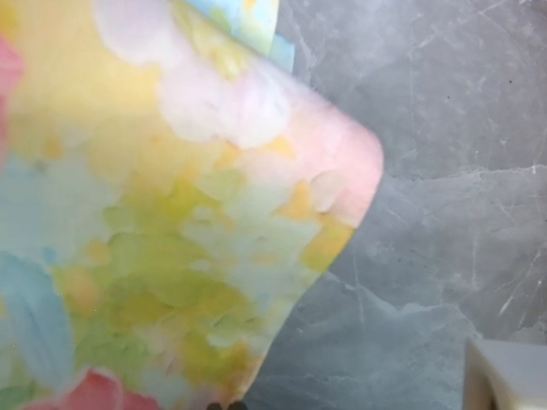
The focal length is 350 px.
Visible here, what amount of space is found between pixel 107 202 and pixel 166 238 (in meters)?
0.017

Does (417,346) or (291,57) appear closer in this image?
(291,57)

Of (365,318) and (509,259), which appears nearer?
(365,318)

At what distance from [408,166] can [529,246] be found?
3.56 inches

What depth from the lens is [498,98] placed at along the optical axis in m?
0.188

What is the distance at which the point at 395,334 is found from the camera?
0.517 feet

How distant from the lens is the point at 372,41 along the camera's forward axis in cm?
15.2

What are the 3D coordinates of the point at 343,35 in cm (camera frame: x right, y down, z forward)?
(2.6, -6.2, 14.5)

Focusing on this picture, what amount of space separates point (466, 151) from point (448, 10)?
60 millimetres

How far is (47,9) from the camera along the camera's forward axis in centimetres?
6.8

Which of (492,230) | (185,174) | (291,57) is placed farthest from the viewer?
(492,230)

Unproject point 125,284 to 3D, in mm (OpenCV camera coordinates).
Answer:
(-39, 19, 85)

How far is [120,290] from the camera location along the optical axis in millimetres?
85

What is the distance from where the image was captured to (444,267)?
0.562 ft

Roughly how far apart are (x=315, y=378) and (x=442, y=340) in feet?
0.228

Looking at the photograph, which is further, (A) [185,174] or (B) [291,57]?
(B) [291,57]

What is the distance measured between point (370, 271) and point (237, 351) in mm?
72

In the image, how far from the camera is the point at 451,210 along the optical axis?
17.3 centimetres

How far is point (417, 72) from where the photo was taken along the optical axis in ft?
0.536

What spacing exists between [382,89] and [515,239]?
0.106 meters

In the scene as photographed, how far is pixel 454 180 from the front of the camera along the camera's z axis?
0.174 m

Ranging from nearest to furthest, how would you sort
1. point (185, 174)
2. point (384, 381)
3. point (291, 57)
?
point (185, 174)
point (291, 57)
point (384, 381)

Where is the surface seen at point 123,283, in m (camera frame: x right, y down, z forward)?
(-0.039, 0.019, 0.085)
